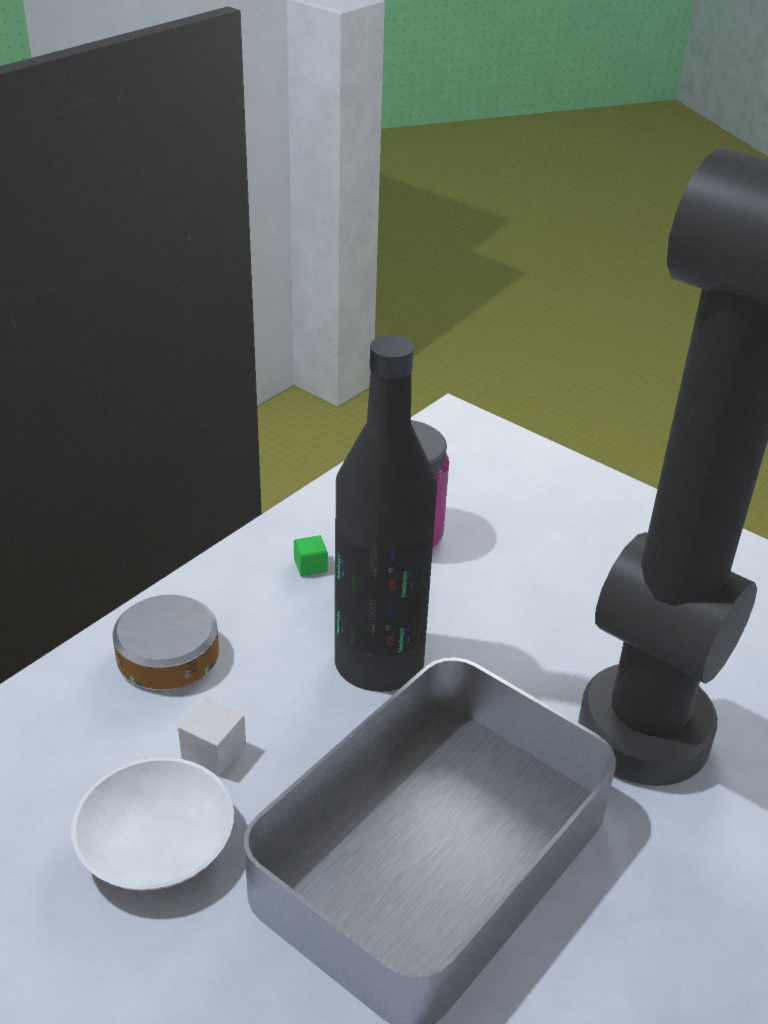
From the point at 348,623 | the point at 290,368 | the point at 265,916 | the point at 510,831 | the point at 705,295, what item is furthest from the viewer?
the point at 290,368

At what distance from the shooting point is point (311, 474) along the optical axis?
8.345 ft

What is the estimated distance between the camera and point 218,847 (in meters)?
0.802

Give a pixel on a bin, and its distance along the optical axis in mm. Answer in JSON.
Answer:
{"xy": [427, 837], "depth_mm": 842}

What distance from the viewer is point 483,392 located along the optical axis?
111.40 inches

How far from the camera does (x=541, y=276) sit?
3.328m

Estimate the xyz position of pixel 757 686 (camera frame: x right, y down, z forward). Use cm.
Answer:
(31.1, 14.5, 97.5)

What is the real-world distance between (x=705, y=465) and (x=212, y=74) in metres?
0.807

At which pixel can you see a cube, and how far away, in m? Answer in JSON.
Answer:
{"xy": [310, 555], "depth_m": 1.053}

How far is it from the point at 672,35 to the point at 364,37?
2.537 meters

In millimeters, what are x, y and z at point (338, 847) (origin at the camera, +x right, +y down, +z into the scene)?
(-32, 239, 833)

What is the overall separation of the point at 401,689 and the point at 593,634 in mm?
221

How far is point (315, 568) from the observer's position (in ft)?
3.490

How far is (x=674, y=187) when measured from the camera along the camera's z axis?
152.41 inches

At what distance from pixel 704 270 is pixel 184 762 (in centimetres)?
49.9

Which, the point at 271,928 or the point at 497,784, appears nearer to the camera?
the point at 271,928

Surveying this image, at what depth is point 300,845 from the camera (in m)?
0.833

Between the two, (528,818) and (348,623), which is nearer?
(528,818)

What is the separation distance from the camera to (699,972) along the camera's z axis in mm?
769
